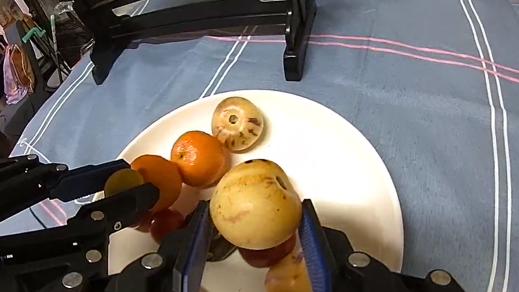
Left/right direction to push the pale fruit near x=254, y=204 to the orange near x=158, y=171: left.
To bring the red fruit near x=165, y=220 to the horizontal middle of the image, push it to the right.
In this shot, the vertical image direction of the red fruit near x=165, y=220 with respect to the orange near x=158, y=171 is down.
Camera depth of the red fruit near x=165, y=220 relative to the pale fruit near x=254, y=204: farther.
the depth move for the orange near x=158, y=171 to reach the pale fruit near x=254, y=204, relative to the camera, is closer
